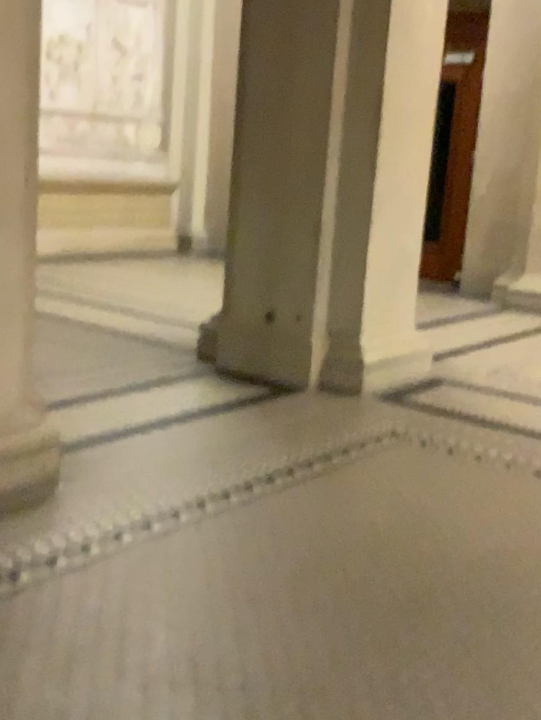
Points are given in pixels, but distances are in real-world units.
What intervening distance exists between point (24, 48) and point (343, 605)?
6.26 ft

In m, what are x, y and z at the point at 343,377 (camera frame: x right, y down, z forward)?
(0.36, 0.09, 4.83)

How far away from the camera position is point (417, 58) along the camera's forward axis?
4811 millimetres

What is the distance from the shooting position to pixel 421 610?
99.9 inches

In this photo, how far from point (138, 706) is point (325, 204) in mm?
3229

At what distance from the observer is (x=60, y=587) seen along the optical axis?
2.54 meters

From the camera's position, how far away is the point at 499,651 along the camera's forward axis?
2367mm

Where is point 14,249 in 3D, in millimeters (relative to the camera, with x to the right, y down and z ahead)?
(-818, -353, 3138)

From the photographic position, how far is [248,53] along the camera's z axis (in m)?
4.90

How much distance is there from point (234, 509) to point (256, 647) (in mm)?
836

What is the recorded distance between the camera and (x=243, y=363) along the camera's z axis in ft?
16.3

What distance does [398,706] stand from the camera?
2.11 m

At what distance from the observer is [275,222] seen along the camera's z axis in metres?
4.93

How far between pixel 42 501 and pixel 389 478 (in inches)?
47.5

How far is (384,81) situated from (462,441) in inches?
72.5

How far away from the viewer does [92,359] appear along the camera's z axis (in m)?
4.87

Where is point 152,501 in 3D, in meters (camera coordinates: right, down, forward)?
(-0.38, 0.45, 3.14)
